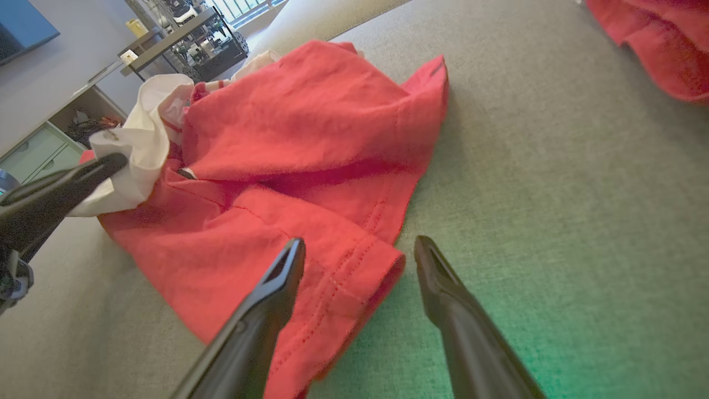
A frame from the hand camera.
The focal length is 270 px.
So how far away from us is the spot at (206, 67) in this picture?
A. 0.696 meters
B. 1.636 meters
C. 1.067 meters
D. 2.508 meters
D. 2.508 meters
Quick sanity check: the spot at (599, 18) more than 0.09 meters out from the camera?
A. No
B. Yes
B. Yes
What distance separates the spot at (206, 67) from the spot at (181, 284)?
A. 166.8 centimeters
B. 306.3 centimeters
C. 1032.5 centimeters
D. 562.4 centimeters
B. 306.3 centimeters
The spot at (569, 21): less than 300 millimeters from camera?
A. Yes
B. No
A. Yes
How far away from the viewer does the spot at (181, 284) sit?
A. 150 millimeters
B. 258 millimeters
A. 150 millimeters
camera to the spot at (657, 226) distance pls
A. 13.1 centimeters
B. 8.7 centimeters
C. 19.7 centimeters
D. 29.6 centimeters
B. 8.7 centimeters
